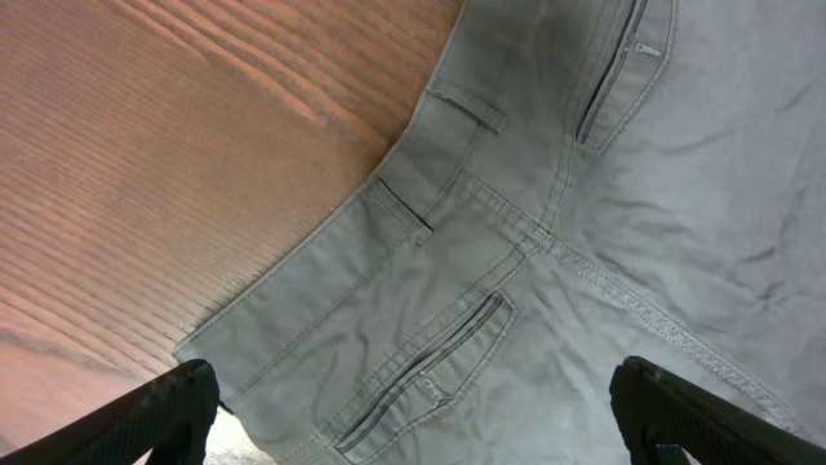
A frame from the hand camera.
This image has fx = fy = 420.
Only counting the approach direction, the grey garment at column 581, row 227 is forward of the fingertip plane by 7 inches.
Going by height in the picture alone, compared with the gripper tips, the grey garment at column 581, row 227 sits higher.
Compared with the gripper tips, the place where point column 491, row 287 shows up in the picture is higher.
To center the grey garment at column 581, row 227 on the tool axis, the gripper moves 4 inches right and 2 inches down.
